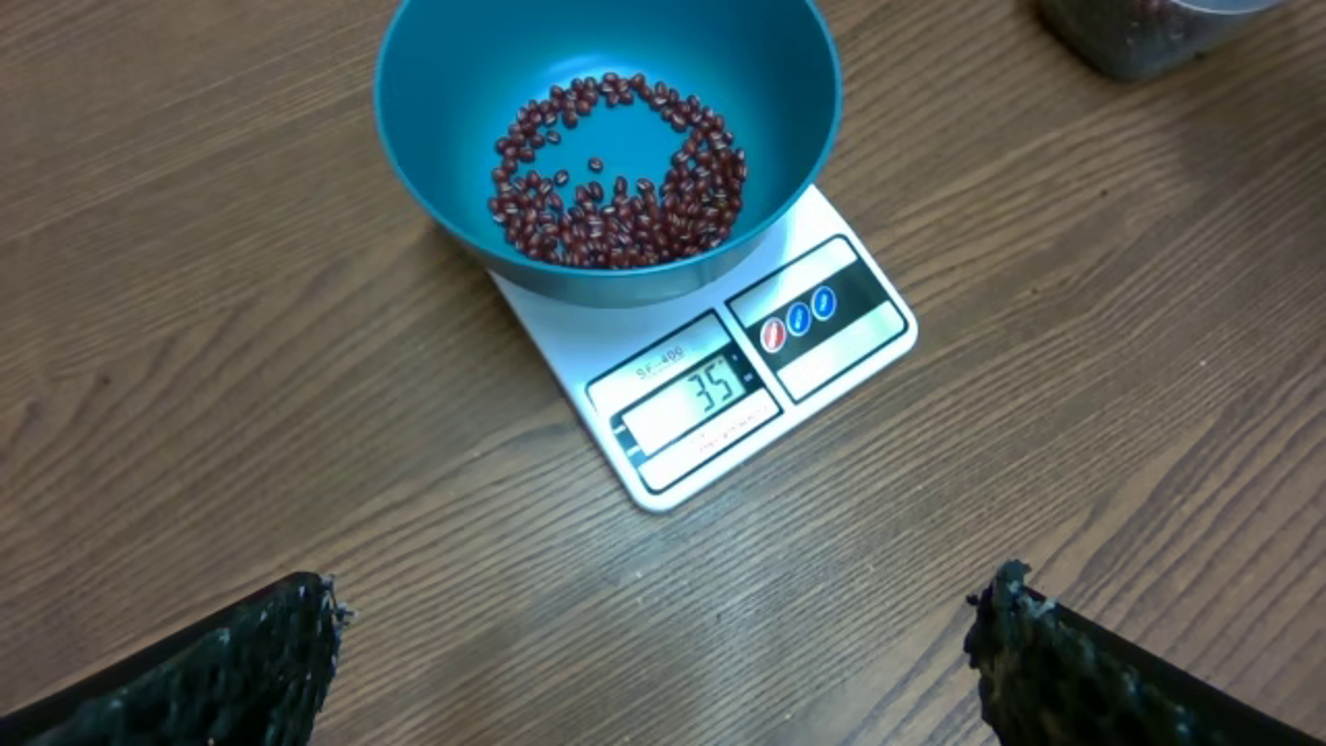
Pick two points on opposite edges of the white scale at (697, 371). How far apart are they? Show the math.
True size ≈ 15.1 cm
Edge pixels: (572, 401), (846, 225)
Size in pixels = √((846 - 572)² + (401 - 225)²) = 326 px
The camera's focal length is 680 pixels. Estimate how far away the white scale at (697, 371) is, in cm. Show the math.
Distance = focal length · true size / size in pixels = 680 · 15.1 / 326 = 31.5 cm
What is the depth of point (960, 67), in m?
0.38
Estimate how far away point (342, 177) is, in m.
0.34
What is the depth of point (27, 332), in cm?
31.1
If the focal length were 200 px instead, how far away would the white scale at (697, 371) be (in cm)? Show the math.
Distance = focal length · true size / size in pixels = 200 · 15.1 / 326 = 9.3 cm
